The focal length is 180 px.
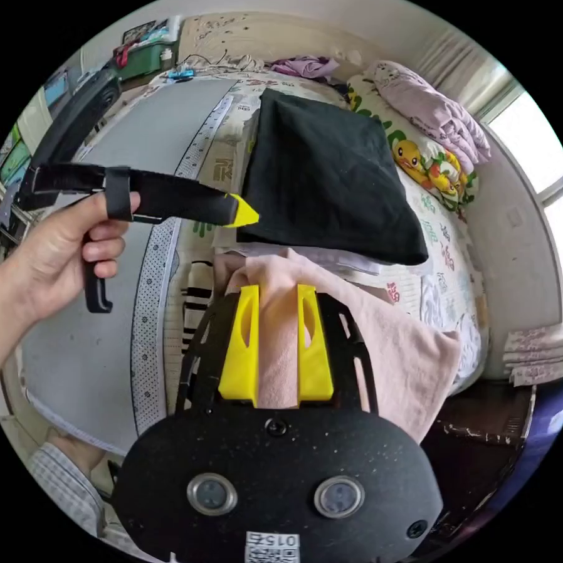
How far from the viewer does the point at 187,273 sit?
12.25 inches

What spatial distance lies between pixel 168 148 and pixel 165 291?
1.438ft

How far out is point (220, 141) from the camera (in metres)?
0.409

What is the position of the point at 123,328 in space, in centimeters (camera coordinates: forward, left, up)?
(25.3, 31.2, -8.9)

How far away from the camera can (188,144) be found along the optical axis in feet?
1.264

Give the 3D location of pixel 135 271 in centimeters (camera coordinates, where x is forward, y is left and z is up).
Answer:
(28.2, 29.6, 2.3)

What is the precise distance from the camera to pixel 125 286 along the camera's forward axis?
27.0cm

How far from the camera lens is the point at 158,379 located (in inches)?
10.10

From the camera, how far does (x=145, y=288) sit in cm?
28.2

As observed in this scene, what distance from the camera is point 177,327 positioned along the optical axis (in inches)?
11.34

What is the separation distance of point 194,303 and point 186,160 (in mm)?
391

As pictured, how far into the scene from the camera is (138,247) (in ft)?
0.969

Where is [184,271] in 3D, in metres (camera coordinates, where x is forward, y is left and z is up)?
(0.311, 0.188, 0.020)

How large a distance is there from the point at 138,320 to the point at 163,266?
0.119m

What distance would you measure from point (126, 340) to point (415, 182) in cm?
110.8

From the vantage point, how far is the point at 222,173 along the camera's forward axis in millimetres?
385
